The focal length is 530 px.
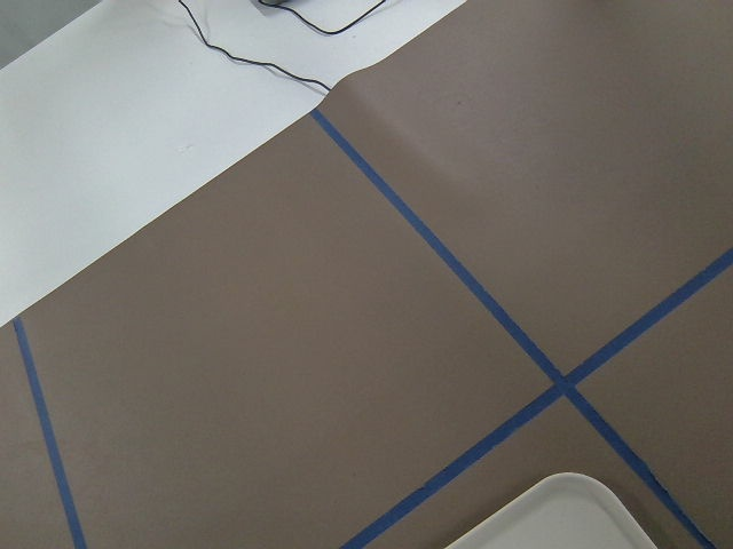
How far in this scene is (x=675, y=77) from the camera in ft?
1.650

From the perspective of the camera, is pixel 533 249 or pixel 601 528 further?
pixel 533 249

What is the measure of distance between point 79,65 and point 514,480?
99.5 centimetres

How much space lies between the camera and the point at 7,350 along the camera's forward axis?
1.855 ft

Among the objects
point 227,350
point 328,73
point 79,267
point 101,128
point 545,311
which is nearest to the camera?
point 545,311

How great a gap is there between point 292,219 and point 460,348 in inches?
8.66

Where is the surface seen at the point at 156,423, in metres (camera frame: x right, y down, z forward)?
(-0.191, 0.133, 0.483)

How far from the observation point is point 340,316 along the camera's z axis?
48.3 centimetres

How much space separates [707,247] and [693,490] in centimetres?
18.9

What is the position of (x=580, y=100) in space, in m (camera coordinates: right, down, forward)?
(0.208, -0.173, 0.519)

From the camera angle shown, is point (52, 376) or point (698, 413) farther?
point (52, 376)

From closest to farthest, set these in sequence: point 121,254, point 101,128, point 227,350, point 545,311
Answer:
point 545,311
point 227,350
point 121,254
point 101,128

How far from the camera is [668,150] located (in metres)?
0.472

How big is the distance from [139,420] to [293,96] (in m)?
0.502

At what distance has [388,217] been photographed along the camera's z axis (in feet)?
1.693

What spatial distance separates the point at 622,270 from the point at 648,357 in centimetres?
7.4

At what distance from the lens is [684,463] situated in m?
0.366

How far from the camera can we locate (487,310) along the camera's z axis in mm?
450

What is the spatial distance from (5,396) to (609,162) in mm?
632

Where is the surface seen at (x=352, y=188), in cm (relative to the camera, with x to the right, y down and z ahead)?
(-1.5, -9.1, 54.3)

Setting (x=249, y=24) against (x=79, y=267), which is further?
(x=249, y=24)

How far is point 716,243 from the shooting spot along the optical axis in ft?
1.398

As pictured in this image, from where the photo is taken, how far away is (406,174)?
53.3 centimetres
